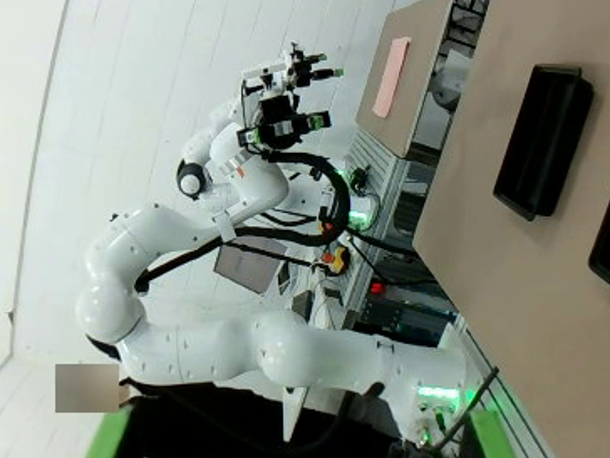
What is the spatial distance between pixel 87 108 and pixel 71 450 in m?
1.984

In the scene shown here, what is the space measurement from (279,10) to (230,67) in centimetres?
45.0

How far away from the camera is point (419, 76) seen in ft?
6.813

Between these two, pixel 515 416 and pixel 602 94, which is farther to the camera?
pixel 515 416

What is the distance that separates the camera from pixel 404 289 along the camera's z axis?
247.5 cm

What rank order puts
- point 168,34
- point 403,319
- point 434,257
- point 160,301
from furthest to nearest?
point 160,301 > point 168,34 > point 403,319 > point 434,257

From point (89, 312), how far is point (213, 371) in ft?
0.793

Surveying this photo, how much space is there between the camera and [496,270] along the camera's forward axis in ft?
2.564

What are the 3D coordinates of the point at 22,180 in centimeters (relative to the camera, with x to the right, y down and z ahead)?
(-174.3, -31.2, 341.6)

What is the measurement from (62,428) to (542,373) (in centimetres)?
311.8

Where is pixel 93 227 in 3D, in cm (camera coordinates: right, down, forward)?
(-131.5, -1.7, 356.0)

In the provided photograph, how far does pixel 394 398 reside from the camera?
1085 mm

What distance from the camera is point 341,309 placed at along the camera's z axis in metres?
2.304

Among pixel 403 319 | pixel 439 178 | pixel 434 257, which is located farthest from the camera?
pixel 403 319

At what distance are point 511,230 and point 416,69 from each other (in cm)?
148.1

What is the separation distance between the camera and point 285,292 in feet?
10.657

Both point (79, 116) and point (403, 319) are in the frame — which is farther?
point (79, 116)

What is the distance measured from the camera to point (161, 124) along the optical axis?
347.7 centimetres

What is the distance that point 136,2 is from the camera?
3.284 meters

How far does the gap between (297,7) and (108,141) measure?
54.81 inches

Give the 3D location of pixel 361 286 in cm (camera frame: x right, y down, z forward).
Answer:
(20.8, 21.0, 219.8)

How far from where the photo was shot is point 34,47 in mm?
3243
